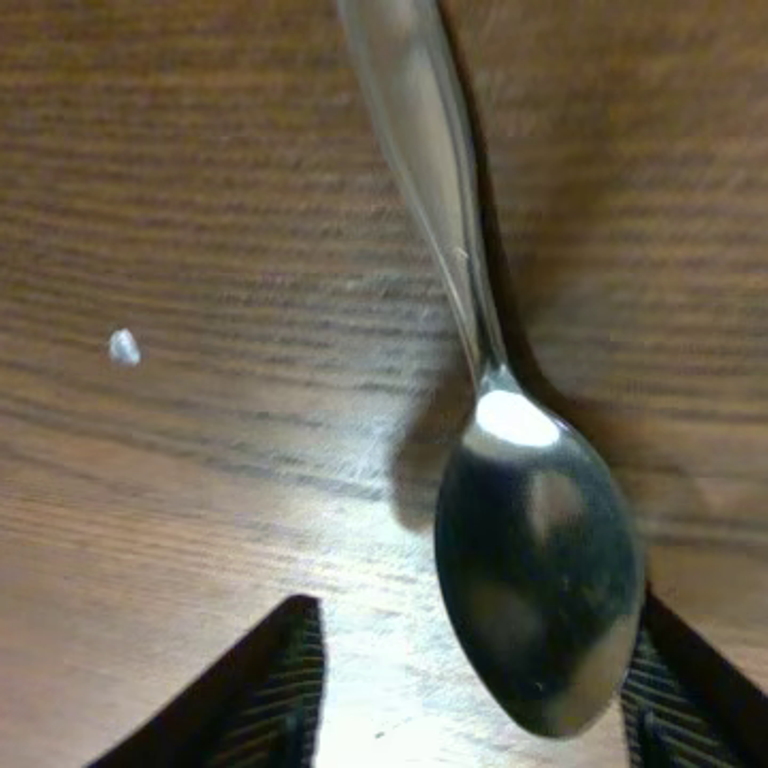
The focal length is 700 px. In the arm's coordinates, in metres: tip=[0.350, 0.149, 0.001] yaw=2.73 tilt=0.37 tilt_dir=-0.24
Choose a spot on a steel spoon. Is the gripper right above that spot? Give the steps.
Steel spoon: pixel (538, 542)
Spot straight below the gripper: (468, 630)
Error right in the picture: about 0.009 m
Error up in the picture: about 0.018 m
Picture right, in the arm's axes = (cos(yaw), sin(yaw)) = (cos(2.73), sin(2.73)) = (-0.916, 0.400)
Picture up, in the arm's axes = (-sin(yaw), cos(yaw)) = (-0.400, -0.916)
Move = error right * picture right + error up * picture up = 0.009 * (-0.916, 0.400) + 0.018 * (-0.400, -0.916) = (-0.015, -0.013) m
Goal = tip + move = (0.350, 0.149) + (-0.015, -0.013) = (0.335, 0.136) m
Length of the move = sqrt((-0.015)^2 + (-0.013)^2) = 0.01985 m
Lined up (within 0.02 m)? 0.01985 < 0.02, so yes
